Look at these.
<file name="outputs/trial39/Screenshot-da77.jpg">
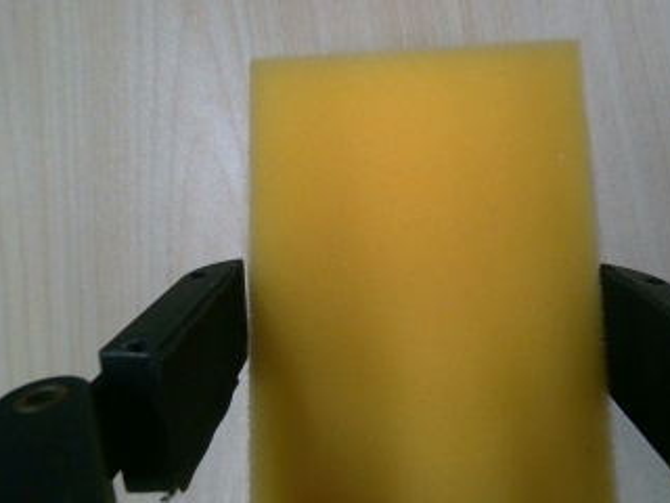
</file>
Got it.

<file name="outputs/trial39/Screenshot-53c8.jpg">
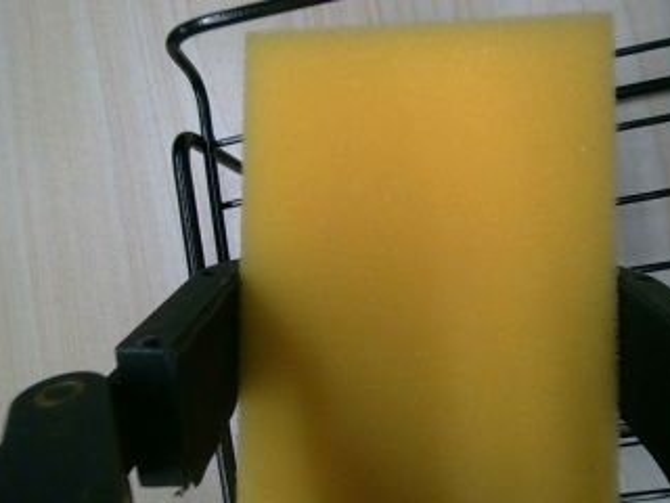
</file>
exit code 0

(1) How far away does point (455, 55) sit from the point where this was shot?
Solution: 7.1 centimeters
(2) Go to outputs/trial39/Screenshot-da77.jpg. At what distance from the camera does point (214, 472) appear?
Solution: 12.4 centimeters
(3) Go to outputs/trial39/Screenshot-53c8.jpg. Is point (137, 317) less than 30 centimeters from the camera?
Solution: yes
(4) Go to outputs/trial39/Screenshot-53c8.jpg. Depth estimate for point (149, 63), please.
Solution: 16.9 centimeters
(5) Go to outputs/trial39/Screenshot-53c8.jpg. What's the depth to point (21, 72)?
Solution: 18.0 centimeters
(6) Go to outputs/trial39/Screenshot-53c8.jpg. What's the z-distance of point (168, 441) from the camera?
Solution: 6.6 centimeters
